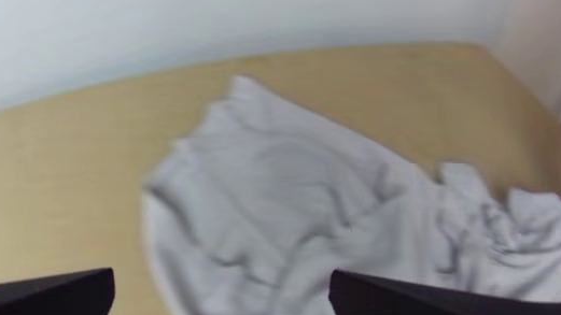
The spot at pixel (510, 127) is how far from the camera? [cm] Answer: about 57.1 cm
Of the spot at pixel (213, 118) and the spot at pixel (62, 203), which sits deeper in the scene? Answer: the spot at pixel (213, 118)
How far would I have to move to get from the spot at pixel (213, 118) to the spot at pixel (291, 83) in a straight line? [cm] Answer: about 13.7 cm
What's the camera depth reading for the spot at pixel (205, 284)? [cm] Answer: about 29.0 cm
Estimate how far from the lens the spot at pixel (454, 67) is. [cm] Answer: about 65.9 cm
